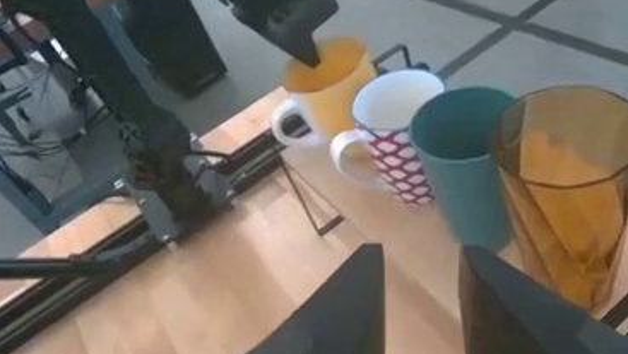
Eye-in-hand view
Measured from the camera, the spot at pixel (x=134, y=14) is 2.40 m away.
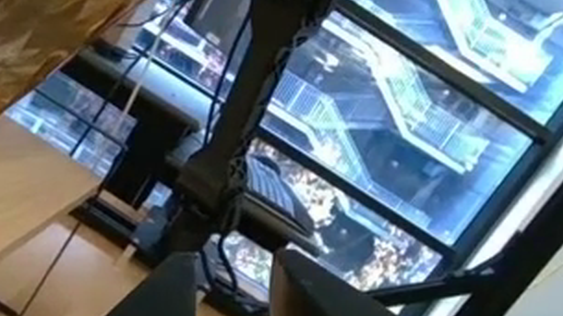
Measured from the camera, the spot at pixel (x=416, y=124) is 3.40 m away.
